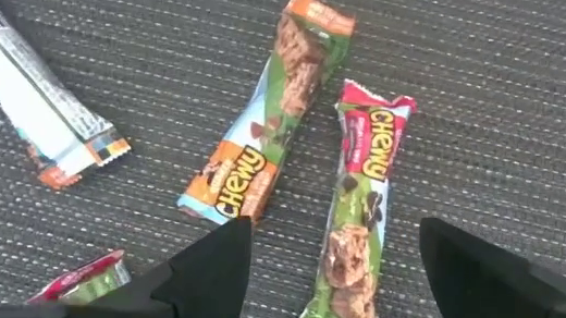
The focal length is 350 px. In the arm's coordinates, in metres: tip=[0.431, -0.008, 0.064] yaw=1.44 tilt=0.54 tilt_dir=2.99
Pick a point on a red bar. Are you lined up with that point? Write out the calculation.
Red bar: pixel (355, 228)
Going straight down, the gripper lands at: (329, 239)
Error right in the image ≈ 0.012 m
Error up in the image ≈ 0.005 m
Image right, in the arm's axes = (cos(yaw), sin(yaw)) = (cos(1.44), sin(1.44)) = (0.130, 0.991)
Image up, in the arm's axes = (-sin(yaw), cos(yaw)) = (-0.991, 0.130)
Move = error right · image right + error up · image up = 0.012 · (0.130, 0.991) + 0.005 · (-0.991, 0.130) = (-0.003, 0.013) m
Goal = tip + move = (0.431, -0.008) + (-0.003, 0.013) = (0.428, 0.005) m
Distance to move = √((-0.003)² + 0.013²) = 0.013 m
Lined up (within 0.02 m)? 0.013 < 0.02, so yes
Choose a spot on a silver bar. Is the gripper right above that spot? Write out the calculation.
Silver bar: pixel (27, 86)
Going straight down, the gripper lands at: (329, 239)
Error right in the image ≈ -0.136 m
Error up in the image ≈ 0.067 m
Image right, in the arm's axes = (cos(yaw), sin(yaw)) = (cos(1.44), sin(1.44)) = (0.130, 0.991)
Image up, in the arm's axes = (-sin(yaw), cos(yaw)) = (-0.991, 0.130)
Move = error right · image right + error up · image up = -0.136 · (0.130, 0.991) + 0.067 · (-0.991, 0.130) = (-0.084, -0.126) m
Goal = tip + move = (0.431, -0.008) + (-0.084, -0.126) = (0.347, -0.134) m
Distance to move = √((-0.084)² + (-0.126)²) = 0.151 m
Lined up (within 0.02 m)? 0.151 ≥ 0.02, so no
